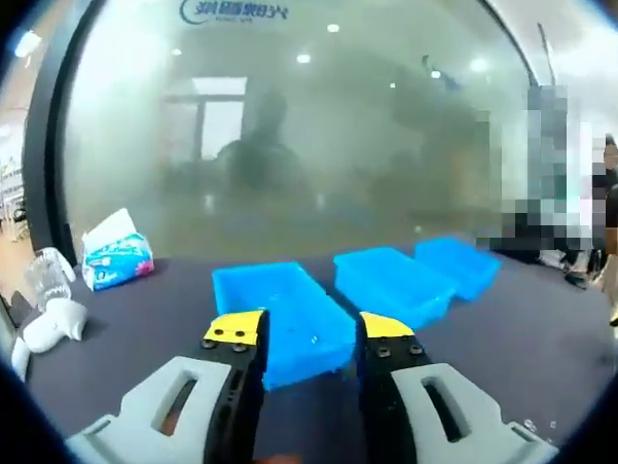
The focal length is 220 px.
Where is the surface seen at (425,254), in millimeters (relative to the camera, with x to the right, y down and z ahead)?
(220, 45, 373)

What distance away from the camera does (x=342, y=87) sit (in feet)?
1.253

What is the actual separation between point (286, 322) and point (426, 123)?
1.910 ft

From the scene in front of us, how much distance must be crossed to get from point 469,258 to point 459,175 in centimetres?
37.7

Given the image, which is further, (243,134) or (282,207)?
(282,207)

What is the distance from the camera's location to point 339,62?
14.11 inches

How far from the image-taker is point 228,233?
40.7 cm

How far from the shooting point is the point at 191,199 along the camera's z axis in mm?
360

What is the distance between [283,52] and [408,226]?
536 mm

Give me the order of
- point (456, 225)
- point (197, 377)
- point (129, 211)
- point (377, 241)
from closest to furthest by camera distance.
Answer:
point (197, 377), point (129, 211), point (377, 241), point (456, 225)

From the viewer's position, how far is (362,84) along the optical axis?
39.2 centimetres

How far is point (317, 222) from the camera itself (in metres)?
0.467

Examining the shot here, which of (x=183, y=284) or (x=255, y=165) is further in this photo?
(x=255, y=165)

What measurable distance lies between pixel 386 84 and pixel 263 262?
0.488m

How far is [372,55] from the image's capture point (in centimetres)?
37.1

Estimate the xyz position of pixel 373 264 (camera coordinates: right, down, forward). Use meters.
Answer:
(0.105, 0.054, 0.343)

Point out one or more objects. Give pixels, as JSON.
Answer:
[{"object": "tissue pack", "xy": [116, 251]}, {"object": "frosted glass wall", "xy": [310, 137]}]

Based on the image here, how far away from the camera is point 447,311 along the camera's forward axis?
26.8 cm
